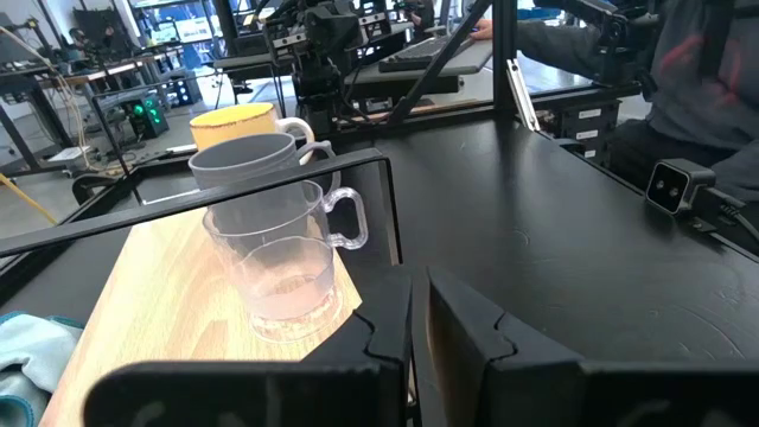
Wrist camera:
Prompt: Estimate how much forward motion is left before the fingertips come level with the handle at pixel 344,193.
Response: ~14.5 centimetres

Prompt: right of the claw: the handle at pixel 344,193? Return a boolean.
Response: false

